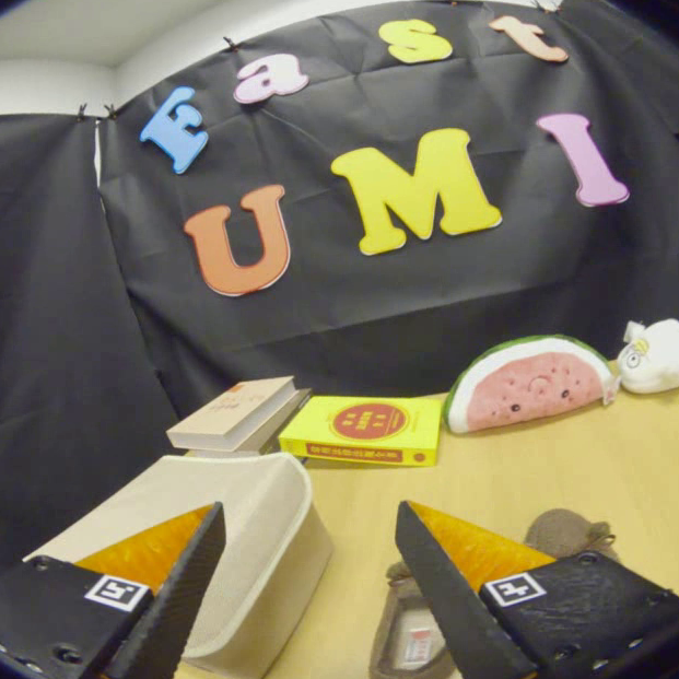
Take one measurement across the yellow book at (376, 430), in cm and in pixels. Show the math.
Physical size ≈ 25.5 cm
Edges: (284, 429), (439, 432)
Size in the image = sqrt((439 - 284)^2 + (432 - 429)^2) = 155 px
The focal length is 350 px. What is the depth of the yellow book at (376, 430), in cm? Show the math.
Depth = focal length * physical size / size in the image = 350 * 25.5 / 155 = 57.6 cm
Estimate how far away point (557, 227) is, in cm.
66.2
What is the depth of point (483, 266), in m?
0.755
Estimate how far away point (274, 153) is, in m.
0.850
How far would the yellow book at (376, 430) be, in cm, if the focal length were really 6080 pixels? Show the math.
Depth = focal length * physical size / size in the image = 6080 * 25.5 / 155 = 1000.3 cm
